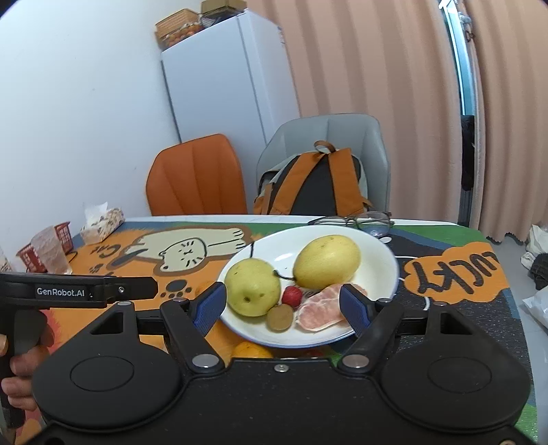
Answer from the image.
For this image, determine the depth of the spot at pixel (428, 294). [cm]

25.2 cm

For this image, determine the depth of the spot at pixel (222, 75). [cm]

99.1 cm

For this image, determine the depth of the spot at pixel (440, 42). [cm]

88.2 cm

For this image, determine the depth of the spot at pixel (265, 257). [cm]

34.6 cm

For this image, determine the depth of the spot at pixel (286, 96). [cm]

120.9 cm

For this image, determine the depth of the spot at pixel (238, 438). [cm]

3.4 cm

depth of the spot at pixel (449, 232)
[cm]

34.3 cm

